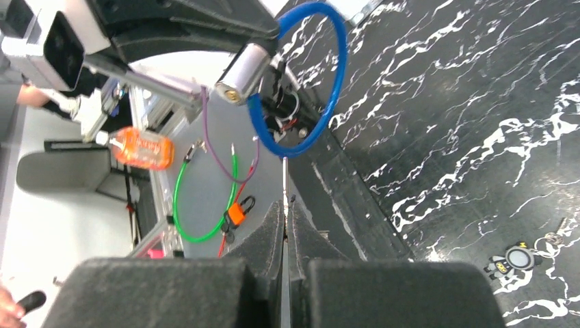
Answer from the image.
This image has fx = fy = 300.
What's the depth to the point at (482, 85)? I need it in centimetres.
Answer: The camera is 42.1 cm from the point at (482, 85).
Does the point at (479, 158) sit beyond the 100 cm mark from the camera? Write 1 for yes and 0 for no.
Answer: 0
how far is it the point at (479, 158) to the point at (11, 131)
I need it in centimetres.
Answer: approx 284.8 cm
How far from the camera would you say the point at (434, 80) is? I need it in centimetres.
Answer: 46.6 cm from the camera.
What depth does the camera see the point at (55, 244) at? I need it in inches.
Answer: Maybe 81.0 in.
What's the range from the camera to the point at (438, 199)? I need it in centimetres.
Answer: Its depth is about 42.4 cm.
